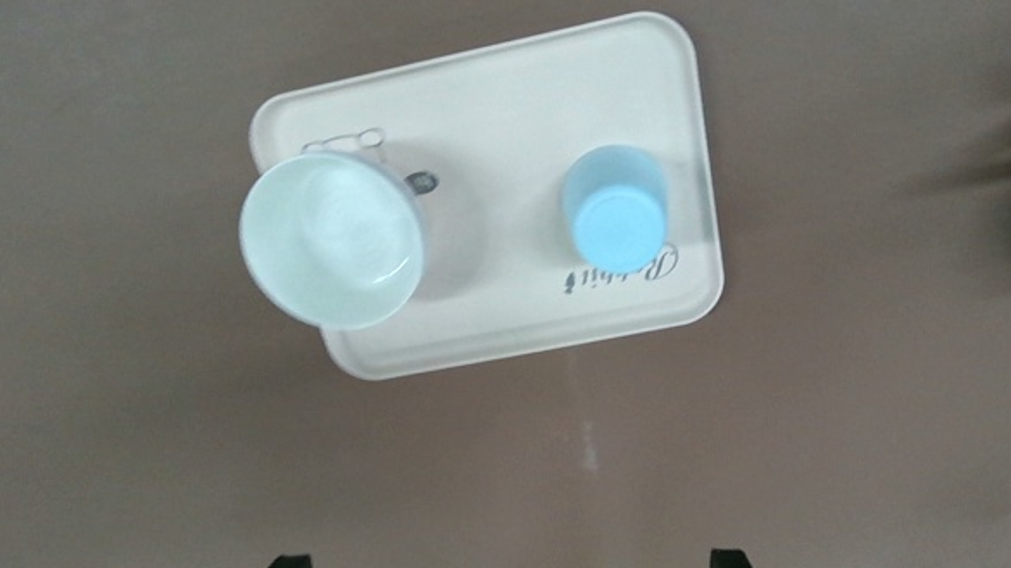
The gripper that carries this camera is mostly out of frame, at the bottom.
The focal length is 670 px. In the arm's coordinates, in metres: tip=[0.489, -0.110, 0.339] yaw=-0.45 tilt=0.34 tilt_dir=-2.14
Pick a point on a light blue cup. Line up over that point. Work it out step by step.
Light blue cup: pixel (615, 187)
Where the gripper would land: (560, 200)
Gap right in the picture ≈ 0.034 m
Gap up in the picture ≈ 0.028 m
Picture right, in the arm's axes = (cos(yaw), sin(yaw)) = (cos(-0.45), sin(-0.45)) = (0.900, -0.435)
Picture up, in the arm's axes = (-sin(yaw), cos(yaw)) = (0.435, 0.900)
Move = gap right * picture right + gap up * picture up = 0.034 * (0.900, -0.435) + 0.028 * (0.435, 0.900) = (0.043, 0.010) m
New position = tip + move = (0.489, -0.110) + (0.043, 0.010) = (0.532, -0.100) m
Distance to move = sqrt(0.043^2 + 0.010^2) = 0.044 m
Lined up before the move (within 0.02 m)? 0.044 >= 0.02, so no
